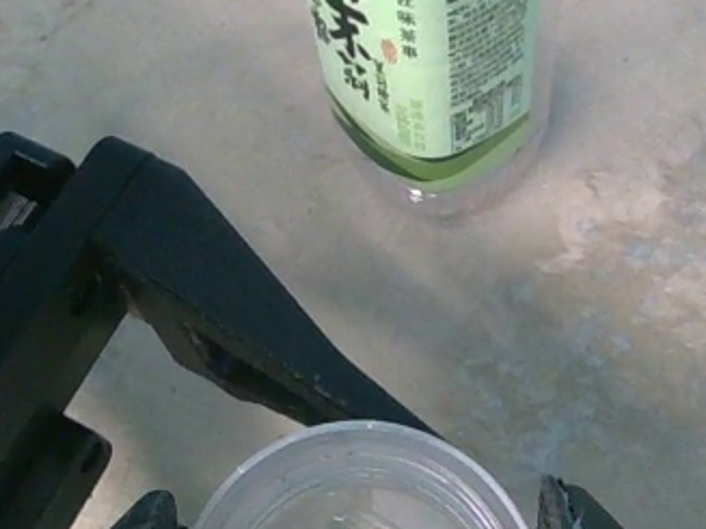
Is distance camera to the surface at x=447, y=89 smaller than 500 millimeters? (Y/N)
Y.
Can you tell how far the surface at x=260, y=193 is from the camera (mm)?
About 298 millimeters.
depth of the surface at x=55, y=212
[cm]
About 14.1 centimeters.
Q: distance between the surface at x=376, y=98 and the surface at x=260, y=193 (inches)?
About 3.2 inches.
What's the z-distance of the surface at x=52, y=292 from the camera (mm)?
About 135 millimeters.
